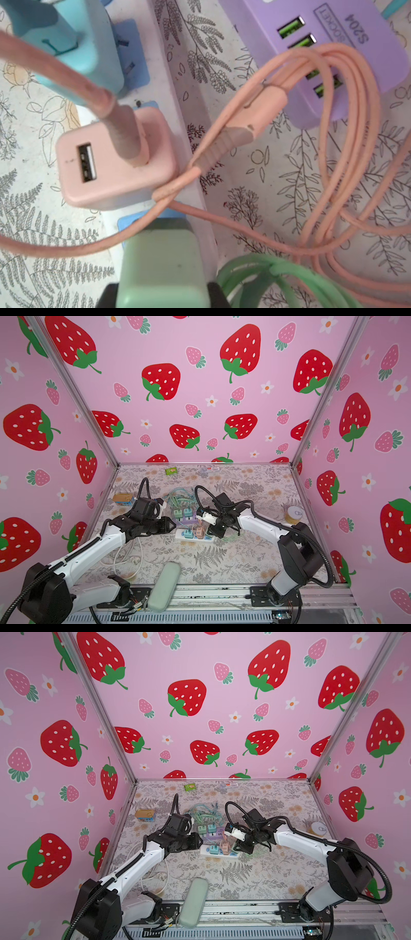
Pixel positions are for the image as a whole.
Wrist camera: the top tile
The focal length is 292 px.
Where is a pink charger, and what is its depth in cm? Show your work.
Position in the image: (112, 171)
Endpoints: (59, 178), (173, 146)
Size in pixels = sqrt((173 - 59)^2 + (178 - 146)^2) = 118 px
True size: about 4.0 cm
Depth = focal length * true size / size in pixels = 292 * 4.0 / 118 = 9.9 cm
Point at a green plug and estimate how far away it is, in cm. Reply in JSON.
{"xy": [159, 288], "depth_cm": 7.8}
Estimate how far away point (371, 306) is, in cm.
15.5
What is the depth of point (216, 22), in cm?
17.4
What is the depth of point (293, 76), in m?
0.10
